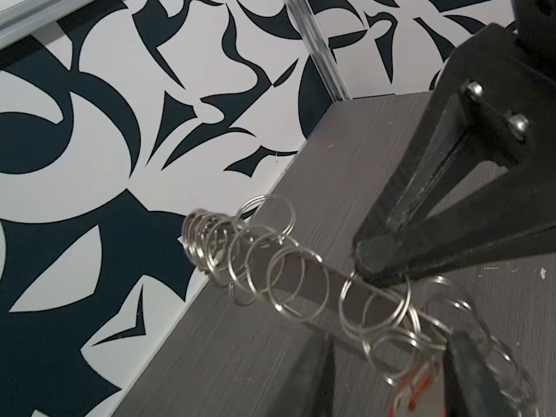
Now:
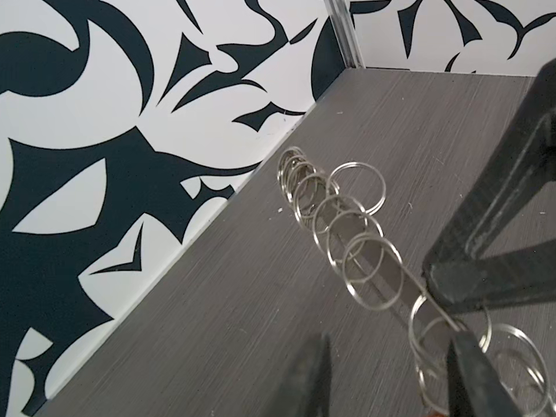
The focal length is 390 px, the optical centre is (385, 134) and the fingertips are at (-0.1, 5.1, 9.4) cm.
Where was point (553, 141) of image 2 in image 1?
[469, 119]
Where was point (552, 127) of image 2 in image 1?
[463, 104]
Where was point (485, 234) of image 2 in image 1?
[409, 210]
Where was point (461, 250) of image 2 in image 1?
[382, 225]
